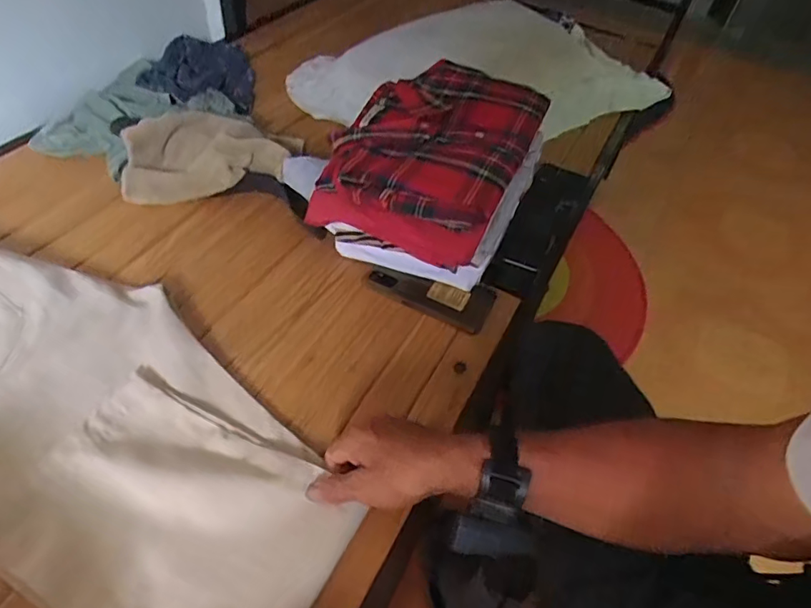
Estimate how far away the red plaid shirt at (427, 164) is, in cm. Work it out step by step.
Opposite edges: (471, 67), (387, 246)
Real span ≈ 26.3 cm
Apparent span = sqrt((471 - 387)^2 + (246 - 67)^2) = 198 px
Focal length ≈ 530 px
Distance = focal length * real span / apparent span = 530 * 26.3 / 198 = 70.4 cm
